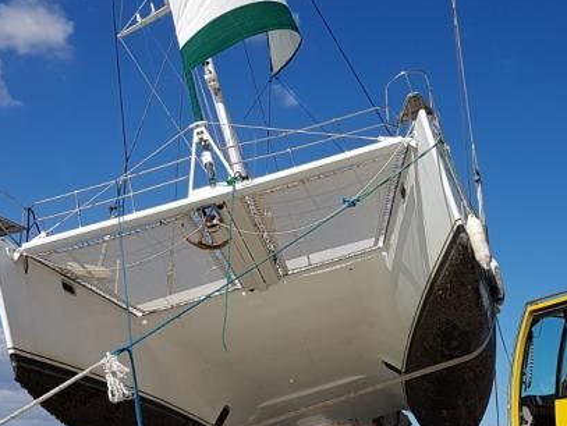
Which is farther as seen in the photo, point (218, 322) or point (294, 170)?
point (218, 322)

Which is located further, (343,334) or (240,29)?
(343,334)

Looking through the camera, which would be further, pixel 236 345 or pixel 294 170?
pixel 236 345

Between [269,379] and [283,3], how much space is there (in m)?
5.40

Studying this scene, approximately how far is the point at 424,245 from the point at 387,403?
4882 mm

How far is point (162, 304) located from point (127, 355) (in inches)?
31.7

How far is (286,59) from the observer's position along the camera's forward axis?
12.5 metres

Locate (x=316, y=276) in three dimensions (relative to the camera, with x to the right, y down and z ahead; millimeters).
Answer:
(423, 805, 12334)

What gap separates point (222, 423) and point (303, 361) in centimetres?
174

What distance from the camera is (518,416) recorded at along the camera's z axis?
773 cm

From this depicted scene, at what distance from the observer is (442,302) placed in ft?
40.2

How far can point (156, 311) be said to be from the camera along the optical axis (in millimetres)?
12882

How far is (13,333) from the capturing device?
11519 millimetres

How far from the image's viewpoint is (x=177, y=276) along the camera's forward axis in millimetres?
12628

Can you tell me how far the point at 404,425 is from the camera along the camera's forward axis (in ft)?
59.2

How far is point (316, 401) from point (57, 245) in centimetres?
540

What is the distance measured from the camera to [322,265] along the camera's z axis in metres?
12.3

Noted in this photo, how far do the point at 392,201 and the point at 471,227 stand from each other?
1.01 metres

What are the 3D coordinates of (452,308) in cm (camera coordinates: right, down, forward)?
(216, 122, 1233)

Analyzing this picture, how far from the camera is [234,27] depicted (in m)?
11.3

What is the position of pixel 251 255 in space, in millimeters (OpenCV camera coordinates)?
(-378, 517, 11779)
